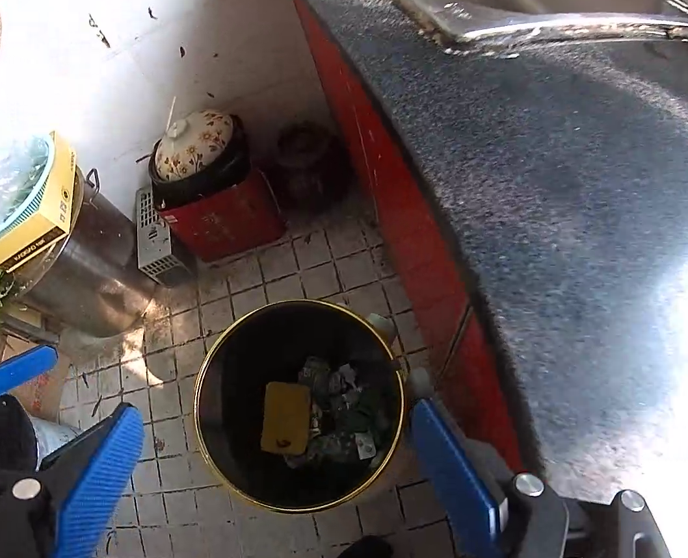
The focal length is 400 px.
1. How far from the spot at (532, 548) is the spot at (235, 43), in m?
1.008 m
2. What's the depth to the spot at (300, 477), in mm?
539 mm
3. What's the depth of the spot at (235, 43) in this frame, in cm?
80.5 cm
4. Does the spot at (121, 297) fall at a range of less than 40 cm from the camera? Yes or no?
no
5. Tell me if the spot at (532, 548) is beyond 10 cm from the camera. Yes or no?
no
